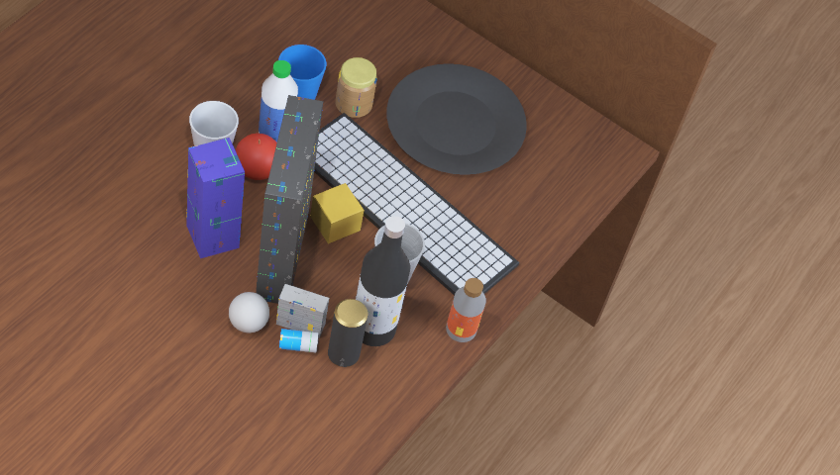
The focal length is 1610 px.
sensor-to-cube at x=337, y=213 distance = 2.73 m
depth at the bottle at x=275, y=98 = 2.76 m
the point at x=261, y=265 depth value = 2.60 m
distance camera to the keyboard at x=411, y=201 = 2.83 m
straight-line distance the cube at x=337, y=213 to the bottle at x=275, y=98 = 0.23 m
the point at x=351, y=230 z-depth = 2.78 m
the point at x=136, y=2 to the keyboard at x=411, y=201 straight line = 0.67 m
estimated depth of the point at x=44, y=167 = 2.78 m
